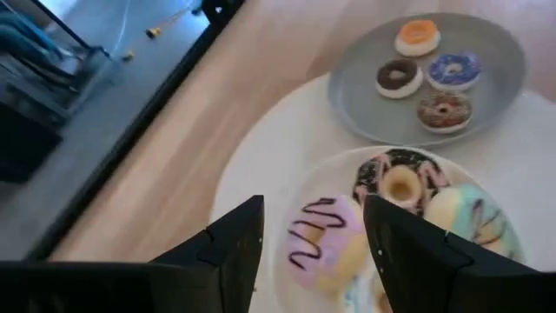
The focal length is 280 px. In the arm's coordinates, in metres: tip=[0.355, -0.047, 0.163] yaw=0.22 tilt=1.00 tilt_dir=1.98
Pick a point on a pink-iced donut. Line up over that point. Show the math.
Pink-iced donut: at (327, 248)
Spot straight below the gripper: (342, 277)
Gap right in the picture ~ -0.008 m
Gap up in the picture ~ 0.020 m
Picture right, in the arm's axes = (cos(yaw), sin(yaw)) = (cos(0.22), sin(0.22)) = (0.976, 0.218)
Picture up, in the arm's axes = (-sin(yaw), cos(yaw)) = (-0.218, 0.976)
Move = gap right * picture right + gap up * picture up = -0.008 * (0.976, 0.218) + 0.020 * (-0.218, 0.976) = (-0.012, 0.018) m
New position = tip + move = (0.355, -0.047) + (-0.012, 0.018) = (0.343, -0.029) m
Distance to move = sqrt((-0.012)**2 + 0.018**2) = 0.022 m
Already lined up (within 0.02 m)? 0.022 >= 0.02, so no
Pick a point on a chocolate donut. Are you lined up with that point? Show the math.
Chocolate donut: at (445, 109)
Spot straight below the gripper: (342, 277)
Gap right in the picture ~ 0.119 m
Gap up in the picture ~ 0.153 m
Picture right, in the arm's axes = (cos(yaw), sin(yaw)) = (cos(0.22), sin(0.22)) = (0.976, 0.218)
Picture up, in the arm's axes = (-sin(yaw), cos(yaw)) = (-0.218, 0.976)
Move = gap right * picture right + gap up * picture up = 0.119 * (0.976, 0.218) + 0.153 * (-0.218, 0.976) = (0.083, 0.175) m
New position = tip + move = (0.355, -0.047) + (0.083, 0.175) = (0.438, 0.128) m
Distance to move = sqrt(0.083**2 + 0.175**2) = 0.194 m
Lined up (within 0.02 m)? 0.194 >= 0.02, so no
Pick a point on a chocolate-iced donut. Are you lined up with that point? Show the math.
Chocolate-iced donut: at (400, 74)
Spot straight below the gripper: (342, 277)
Gap right in the picture ~ 0.092 m
Gap up in the picture ~ 0.214 m
Picture right, in the arm's axes = (cos(yaw), sin(yaw)) = (cos(0.22), sin(0.22)) = (0.976, 0.218)
Picture up, in the arm's axes = (-sin(yaw), cos(yaw)) = (-0.218, 0.976)
Move = gap right * picture right + gap up * picture up = 0.092 * (0.976, 0.218) + 0.214 * (-0.218, 0.976) = (0.043, 0.229) m
New position = tip + move = (0.355, -0.047) + (0.043, 0.229) = (0.398, 0.182) m
Distance to move = sqrt(0.043**2 + 0.229**2) = 0.233 m
Lined up (within 0.02 m)? 0.233 >= 0.02, so no
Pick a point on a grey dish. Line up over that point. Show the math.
Grey dish: at (379, 116)
Spot straight below the gripper: (342, 277)
Gap right in the picture ~ 0.060 m
Gap up in the picture ~ 0.176 m
Picture right, in the arm's axes = (cos(yaw), sin(yaw)) = (cos(0.22), sin(0.22)) = (0.976, 0.218)
Picture up, in the arm's axes = (-sin(yaw), cos(yaw)) = (-0.218, 0.976)
Move = gap right * picture right + gap up * picture up = 0.060 * (0.976, 0.218) + 0.176 * (-0.218, 0.976) = (0.020, 0.185) m
New position = tip + move = (0.355, -0.047) + (0.020, 0.185) = (0.375, 0.138) m
Distance to move = sqrt(0.020**2 + 0.185**2) = 0.186 m
Already lined up (within 0.02 m)? 0.186 >= 0.02, so no
